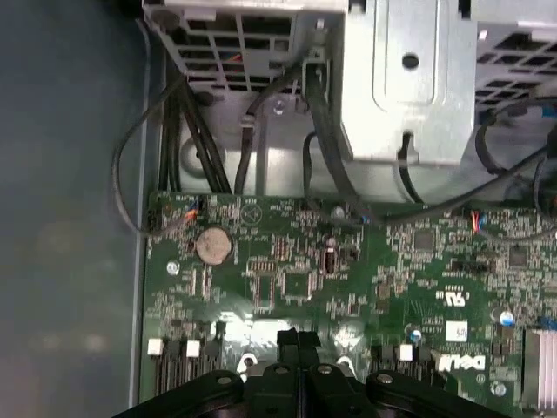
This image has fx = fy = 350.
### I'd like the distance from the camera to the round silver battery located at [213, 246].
7.8 inches

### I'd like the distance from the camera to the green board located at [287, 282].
8.1 inches

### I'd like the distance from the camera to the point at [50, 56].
4.5 inches

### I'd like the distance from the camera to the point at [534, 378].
7.8 inches

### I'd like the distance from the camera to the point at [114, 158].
6.4 inches

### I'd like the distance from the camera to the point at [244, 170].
8.6 inches

